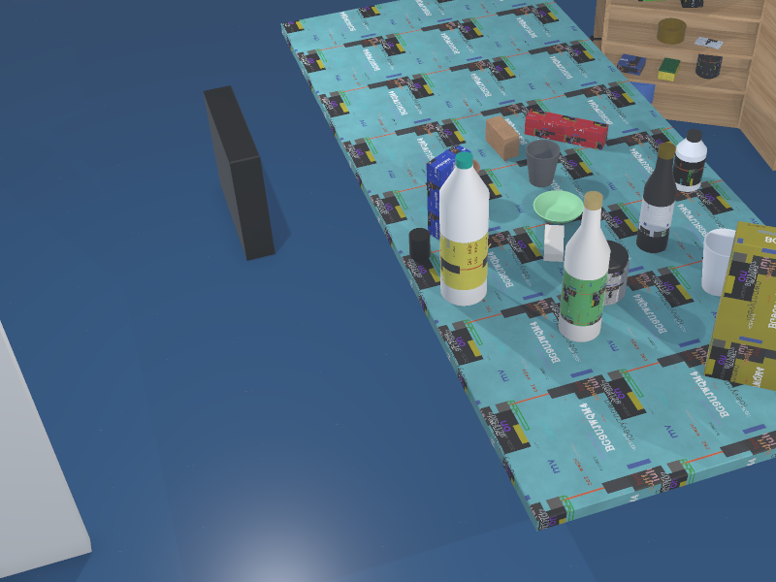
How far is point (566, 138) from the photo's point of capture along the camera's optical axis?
235.3 cm

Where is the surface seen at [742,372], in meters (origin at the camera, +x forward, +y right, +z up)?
(1.805, 0.602, -0.139)

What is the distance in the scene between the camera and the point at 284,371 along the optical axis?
2.987 metres

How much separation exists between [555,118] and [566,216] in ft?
0.977

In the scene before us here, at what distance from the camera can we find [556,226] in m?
2.123

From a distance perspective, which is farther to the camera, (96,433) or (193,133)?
(193,133)

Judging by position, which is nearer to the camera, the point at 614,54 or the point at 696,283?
the point at 696,283

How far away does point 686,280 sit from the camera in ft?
6.621

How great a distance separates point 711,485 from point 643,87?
5.519 ft

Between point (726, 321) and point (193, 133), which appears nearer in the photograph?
point (726, 321)

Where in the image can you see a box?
(502, 138)

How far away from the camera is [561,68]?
259.1 cm

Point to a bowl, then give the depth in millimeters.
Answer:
(558, 207), 2192 millimeters

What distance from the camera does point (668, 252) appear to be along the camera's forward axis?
6.821 ft

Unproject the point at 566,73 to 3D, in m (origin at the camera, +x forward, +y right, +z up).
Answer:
(2.574, 0.434, 0.528)

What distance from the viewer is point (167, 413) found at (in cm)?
289.3

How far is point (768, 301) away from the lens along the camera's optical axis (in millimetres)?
1686

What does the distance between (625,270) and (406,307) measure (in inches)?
50.50

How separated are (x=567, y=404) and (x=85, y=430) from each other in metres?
1.551
